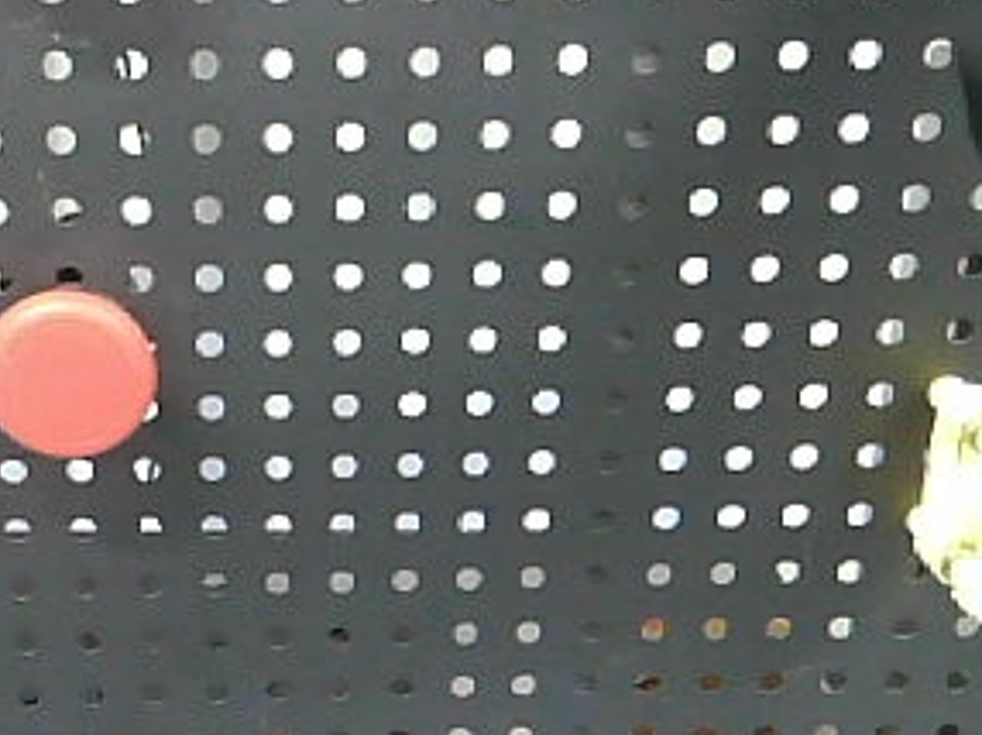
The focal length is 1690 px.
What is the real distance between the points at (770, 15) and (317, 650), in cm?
18.1
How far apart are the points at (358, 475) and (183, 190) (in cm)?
8.0
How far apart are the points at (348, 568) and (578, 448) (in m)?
0.063
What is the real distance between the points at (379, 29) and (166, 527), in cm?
12.6
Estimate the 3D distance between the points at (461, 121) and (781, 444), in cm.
11.2
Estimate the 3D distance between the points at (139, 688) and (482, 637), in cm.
8.8
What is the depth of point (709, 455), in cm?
40.5
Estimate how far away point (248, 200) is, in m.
0.375
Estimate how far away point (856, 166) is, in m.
0.378
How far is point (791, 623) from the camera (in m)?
0.427
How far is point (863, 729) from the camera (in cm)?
44.1
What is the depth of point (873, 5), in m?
0.363
